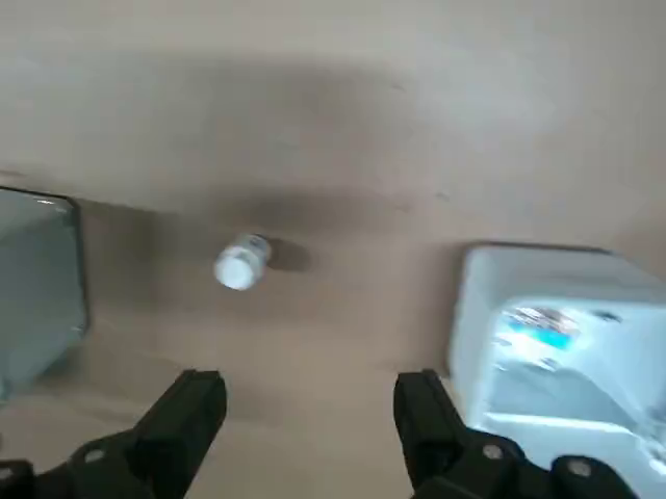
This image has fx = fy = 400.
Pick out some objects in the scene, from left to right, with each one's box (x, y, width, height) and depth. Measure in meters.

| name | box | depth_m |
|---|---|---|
| small white bottle | [214, 234, 58, 56] | 0.339 |
| white plastic bin | [451, 245, 215, 254] | 0.394 |

